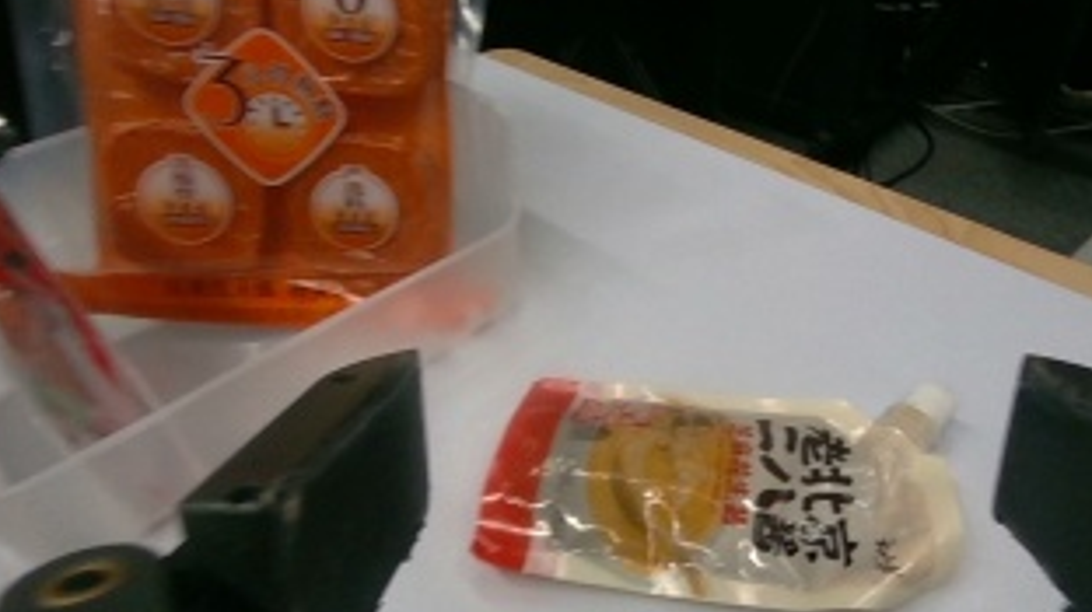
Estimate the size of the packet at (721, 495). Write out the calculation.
Actual size ~ 16.2 cm
Opposite edges: (485, 491), (958, 500)
Apparent size = sqrt((958 - 485)**2 + (500 - 491)**2) = 473 px
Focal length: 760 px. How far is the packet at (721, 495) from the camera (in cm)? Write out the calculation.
Distance = focal length * actual size / apparent size = 760 * 16.2 / 473 = 26.0 cm
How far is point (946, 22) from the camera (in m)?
1.762
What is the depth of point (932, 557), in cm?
24.2
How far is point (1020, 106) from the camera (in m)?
1.834
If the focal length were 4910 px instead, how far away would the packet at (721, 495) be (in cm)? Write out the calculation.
Distance = focal length * actual size / apparent size = 4910 * 16.2 / 473 = 168.2 cm
